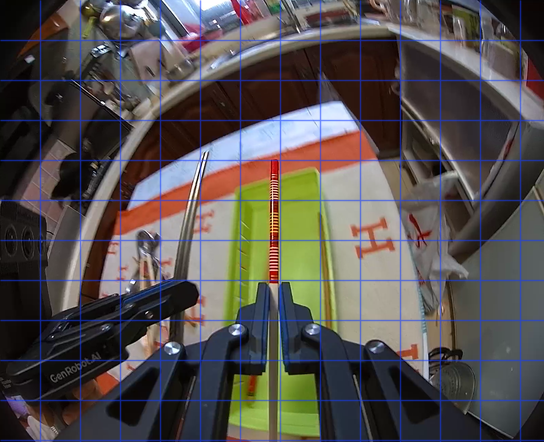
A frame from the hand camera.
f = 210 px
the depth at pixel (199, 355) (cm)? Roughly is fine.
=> 7
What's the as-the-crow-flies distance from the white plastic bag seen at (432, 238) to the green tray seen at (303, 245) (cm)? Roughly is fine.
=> 62
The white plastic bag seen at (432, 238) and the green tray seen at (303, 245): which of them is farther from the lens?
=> white plastic bag
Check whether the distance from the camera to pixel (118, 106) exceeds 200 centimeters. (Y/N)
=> N
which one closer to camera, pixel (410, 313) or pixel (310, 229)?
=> pixel (410, 313)
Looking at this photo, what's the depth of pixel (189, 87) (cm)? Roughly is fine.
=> 64
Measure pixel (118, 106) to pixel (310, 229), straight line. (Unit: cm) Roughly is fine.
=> 118
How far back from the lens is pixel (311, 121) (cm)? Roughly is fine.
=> 37
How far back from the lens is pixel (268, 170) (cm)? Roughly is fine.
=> 34
